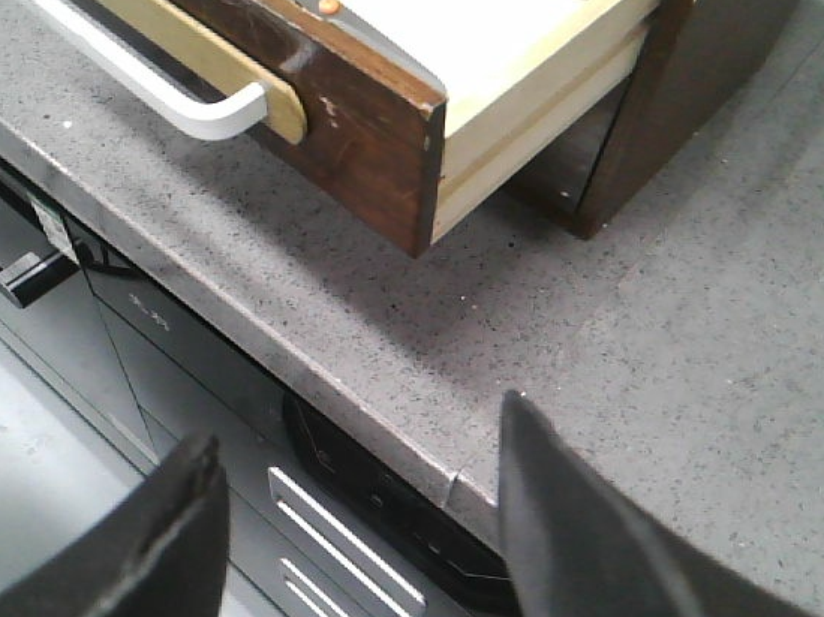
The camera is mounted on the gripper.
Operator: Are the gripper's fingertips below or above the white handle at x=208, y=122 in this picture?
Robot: below
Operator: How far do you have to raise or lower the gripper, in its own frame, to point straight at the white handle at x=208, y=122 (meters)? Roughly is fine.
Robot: 0.03 up
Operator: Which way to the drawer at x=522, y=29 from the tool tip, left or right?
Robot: right
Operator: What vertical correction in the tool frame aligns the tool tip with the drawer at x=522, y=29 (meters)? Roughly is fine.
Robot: 0.06 up
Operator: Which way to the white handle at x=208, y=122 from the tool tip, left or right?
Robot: left
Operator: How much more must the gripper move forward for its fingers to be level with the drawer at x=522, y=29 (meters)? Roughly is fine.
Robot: 0.28
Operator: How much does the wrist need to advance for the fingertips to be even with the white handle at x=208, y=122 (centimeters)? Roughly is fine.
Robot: 18
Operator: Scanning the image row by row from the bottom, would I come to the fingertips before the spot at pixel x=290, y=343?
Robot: yes
